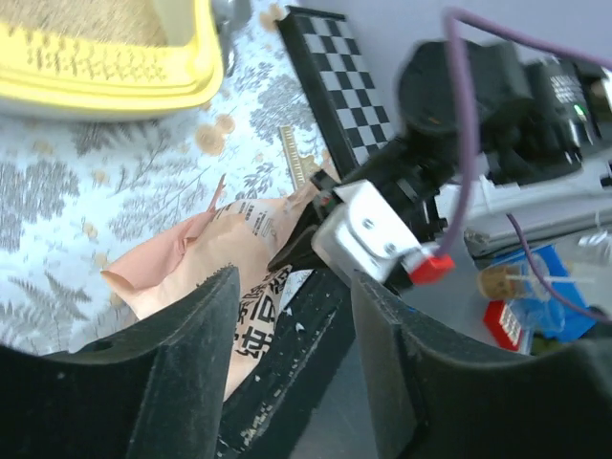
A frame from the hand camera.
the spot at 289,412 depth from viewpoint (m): 0.474
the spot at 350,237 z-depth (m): 0.203
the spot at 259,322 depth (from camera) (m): 0.298
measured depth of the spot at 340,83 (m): 0.660
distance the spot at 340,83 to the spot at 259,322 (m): 0.504
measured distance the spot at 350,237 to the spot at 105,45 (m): 0.328
